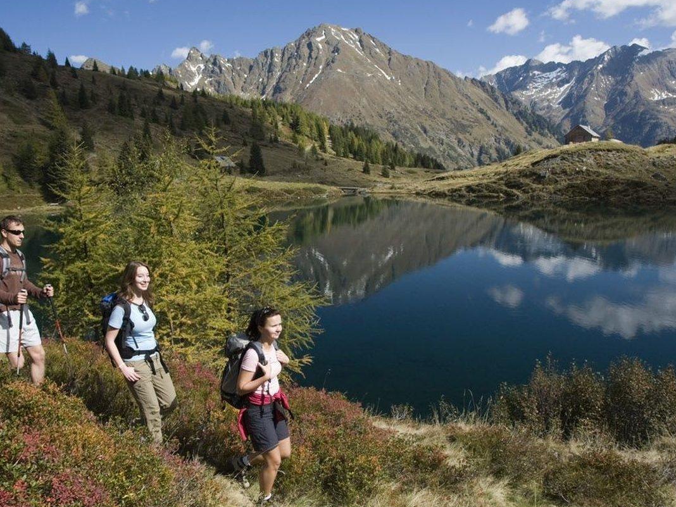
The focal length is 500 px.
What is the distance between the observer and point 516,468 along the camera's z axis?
9.78 metres

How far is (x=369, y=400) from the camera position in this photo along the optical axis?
22178mm

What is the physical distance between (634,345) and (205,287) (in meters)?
24.3

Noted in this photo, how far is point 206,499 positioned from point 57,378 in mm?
4879

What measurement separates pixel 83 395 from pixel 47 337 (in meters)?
8.71

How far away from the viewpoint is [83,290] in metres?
17.6

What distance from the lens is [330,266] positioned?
49388mm

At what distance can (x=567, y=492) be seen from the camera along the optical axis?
8.92 metres

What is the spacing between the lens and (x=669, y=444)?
46.3 ft

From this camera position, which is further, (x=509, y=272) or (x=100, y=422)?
(x=509, y=272)

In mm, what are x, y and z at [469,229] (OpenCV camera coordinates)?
(19769, -3371, 75649)

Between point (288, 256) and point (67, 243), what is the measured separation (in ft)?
27.6

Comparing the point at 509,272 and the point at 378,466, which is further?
the point at 509,272

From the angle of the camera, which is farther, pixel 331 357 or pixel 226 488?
pixel 331 357

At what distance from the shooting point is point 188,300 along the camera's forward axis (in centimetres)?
1550

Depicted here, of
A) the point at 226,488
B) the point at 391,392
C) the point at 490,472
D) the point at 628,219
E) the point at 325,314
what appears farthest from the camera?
the point at 628,219

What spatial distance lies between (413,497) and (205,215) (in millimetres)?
14055

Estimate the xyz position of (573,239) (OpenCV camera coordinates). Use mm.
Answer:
(30172, -1575, 64864)

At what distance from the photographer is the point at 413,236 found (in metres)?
69.3

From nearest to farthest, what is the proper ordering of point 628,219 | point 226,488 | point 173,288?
point 226,488
point 173,288
point 628,219

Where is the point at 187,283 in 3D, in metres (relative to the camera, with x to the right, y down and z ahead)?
(-4.85, 1.00, 15.93)

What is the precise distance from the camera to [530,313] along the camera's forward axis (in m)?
34.6

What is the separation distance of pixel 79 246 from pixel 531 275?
39.5 meters
